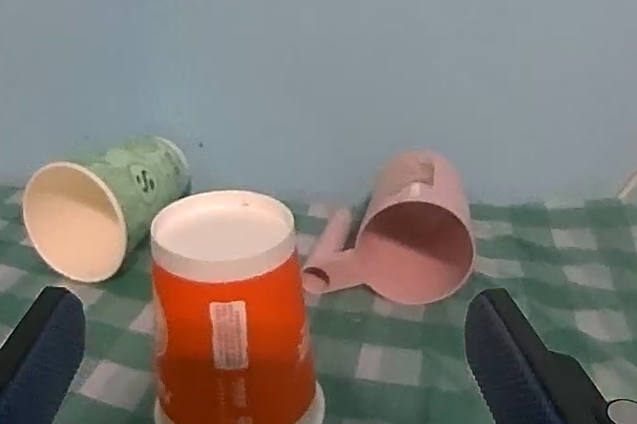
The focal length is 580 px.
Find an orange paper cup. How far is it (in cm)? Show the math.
Pixel: (241, 402)
Edges: (156, 332), (306, 329)
Size in the image = √((306 - 156)² + (332 - 329)²) = 150 px
Physical size ≈ 6.2 cm
Depth = focal length · physical size / size in the image = 580 · 6.2 / 150 = 24.0 cm
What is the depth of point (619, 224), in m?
0.412
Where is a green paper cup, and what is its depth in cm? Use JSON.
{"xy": [86, 209], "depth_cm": 41.4}
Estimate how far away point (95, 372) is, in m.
0.290
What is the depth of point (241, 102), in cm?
47.4
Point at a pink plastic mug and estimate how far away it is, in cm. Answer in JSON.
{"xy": [416, 243], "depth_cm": 38.5}
